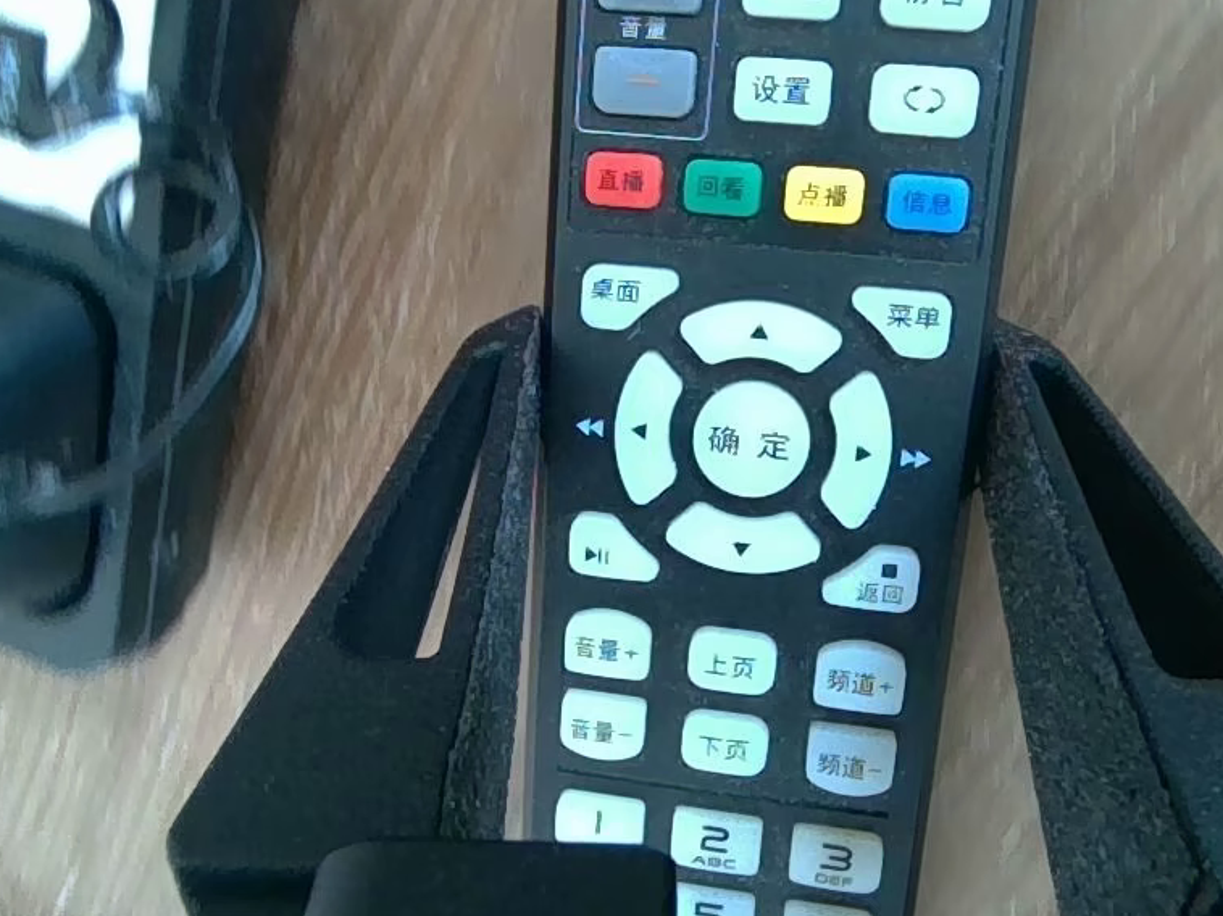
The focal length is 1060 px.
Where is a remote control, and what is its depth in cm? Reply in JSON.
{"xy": [772, 115], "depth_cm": 11.2}
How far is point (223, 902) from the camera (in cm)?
6.5
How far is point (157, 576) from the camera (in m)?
0.16
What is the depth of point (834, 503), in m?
0.12
